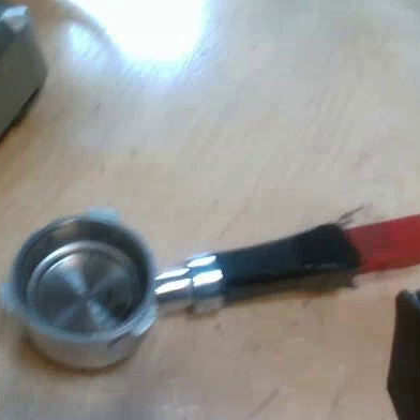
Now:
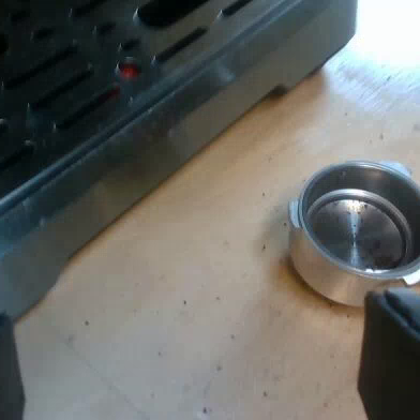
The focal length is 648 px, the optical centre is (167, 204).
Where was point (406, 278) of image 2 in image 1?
[134, 328]
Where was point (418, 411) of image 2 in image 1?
on the gripper
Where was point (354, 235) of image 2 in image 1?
[83, 292]
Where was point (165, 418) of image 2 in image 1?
out of view
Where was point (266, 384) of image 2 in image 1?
out of view
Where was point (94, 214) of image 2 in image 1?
out of view
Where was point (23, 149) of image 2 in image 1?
out of view
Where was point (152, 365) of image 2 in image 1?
out of view
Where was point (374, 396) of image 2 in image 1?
on the gripper
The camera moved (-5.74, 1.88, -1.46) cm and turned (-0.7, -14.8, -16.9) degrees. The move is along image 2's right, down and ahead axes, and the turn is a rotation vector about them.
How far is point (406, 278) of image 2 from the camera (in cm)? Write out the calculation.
In image 1: (134, 328)
Lens distortion: small
Without the rotation = (134, 328) rotated by (0.7, 14.8, 16.9) degrees = (266, 331)
Shift in x = 266 - 406 = -140 px
Pixels from centre = 266 - 167 = 99 px
Depth = (focal length * move right - pixels from centre * move ahead) / shift = (648 * (-5.74) - 99 * (-1.46)) / (-140) = (-3719.52 - (-144.54)) / (-140) = -3574.98 / (-140) = 25.5 cm
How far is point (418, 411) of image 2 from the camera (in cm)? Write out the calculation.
In image 1: it moves with the camera, so can't triangulate
Depth by eye: about 8.9 cm
